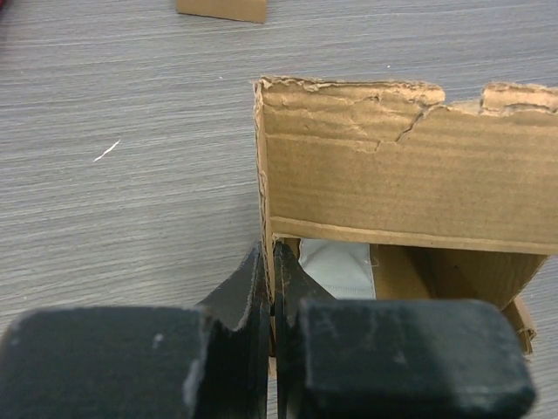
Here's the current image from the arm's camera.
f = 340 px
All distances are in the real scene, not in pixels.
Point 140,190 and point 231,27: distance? 18.0 centimeters
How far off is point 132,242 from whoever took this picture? 23.8 centimeters
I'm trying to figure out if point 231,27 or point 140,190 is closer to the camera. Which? Point 140,190
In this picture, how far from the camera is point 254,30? 32.0 centimeters
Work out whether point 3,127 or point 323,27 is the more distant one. Point 323,27
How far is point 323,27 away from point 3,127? 28.8 centimeters
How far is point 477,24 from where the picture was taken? 34.4 centimeters
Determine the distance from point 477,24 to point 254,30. 22.7 centimeters
